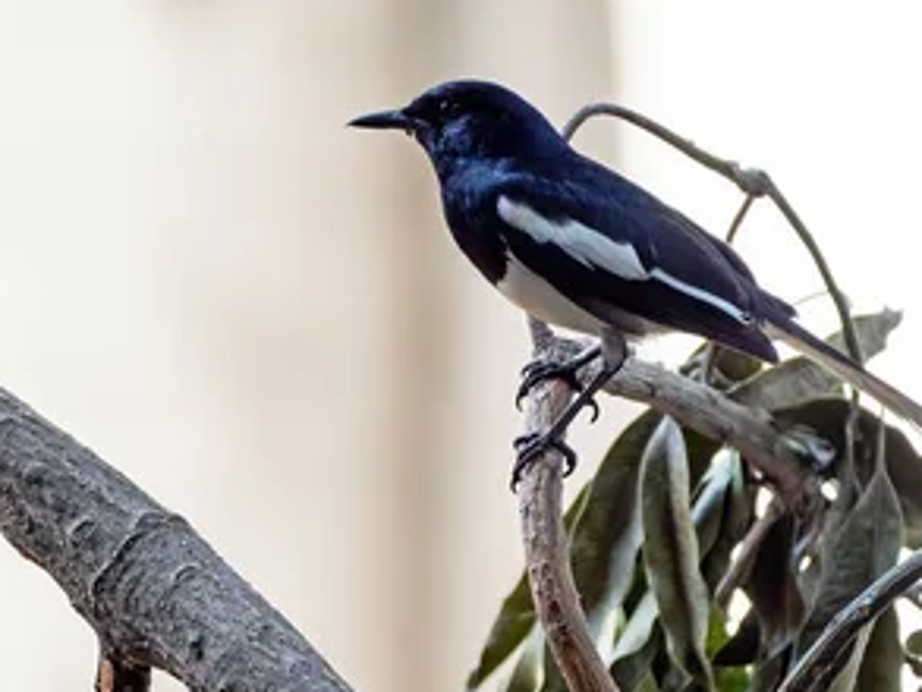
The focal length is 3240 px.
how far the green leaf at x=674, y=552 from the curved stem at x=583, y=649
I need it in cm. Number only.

9.8

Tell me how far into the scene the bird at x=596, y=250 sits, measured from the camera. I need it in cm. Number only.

86.8

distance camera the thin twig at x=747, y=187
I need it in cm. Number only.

91.5

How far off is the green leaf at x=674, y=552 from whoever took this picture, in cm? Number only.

92.2

